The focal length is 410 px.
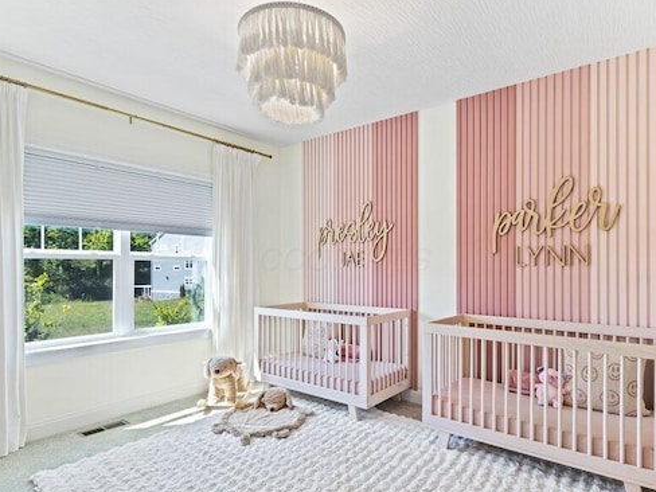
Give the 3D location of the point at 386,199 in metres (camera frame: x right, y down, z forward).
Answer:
(0.50, -0.39, 3.47)

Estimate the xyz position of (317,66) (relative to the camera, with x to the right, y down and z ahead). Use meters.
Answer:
(-0.04, -0.73, 1.70)

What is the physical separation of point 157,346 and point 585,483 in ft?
9.75

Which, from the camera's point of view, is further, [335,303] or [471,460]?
[335,303]

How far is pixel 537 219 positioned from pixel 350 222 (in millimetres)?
1585

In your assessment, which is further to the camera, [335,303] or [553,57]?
[335,303]

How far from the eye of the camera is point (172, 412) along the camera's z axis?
10.1 ft

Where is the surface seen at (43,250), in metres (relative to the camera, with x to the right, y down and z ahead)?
(-1.90, 0.03, 2.82)

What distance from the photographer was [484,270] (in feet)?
9.55

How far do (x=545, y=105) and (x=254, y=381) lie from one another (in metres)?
3.23

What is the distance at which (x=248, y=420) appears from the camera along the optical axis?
2.81 metres

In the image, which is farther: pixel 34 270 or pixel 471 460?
pixel 34 270

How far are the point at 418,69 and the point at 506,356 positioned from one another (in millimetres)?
1793

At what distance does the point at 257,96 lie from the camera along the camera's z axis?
1803mm

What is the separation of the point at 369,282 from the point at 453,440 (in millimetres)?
1455

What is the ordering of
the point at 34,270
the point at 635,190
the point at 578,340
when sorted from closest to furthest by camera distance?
the point at 578,340, the point at 635,190, the point at 34,270

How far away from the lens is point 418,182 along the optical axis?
10.8ft

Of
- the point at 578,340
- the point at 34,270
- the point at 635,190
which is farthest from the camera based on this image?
the point at 34,270

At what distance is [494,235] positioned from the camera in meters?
2.87

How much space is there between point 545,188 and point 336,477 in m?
2.17

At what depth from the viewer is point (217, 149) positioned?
3.64 metres

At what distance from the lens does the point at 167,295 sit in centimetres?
348

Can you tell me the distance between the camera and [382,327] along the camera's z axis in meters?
3.31
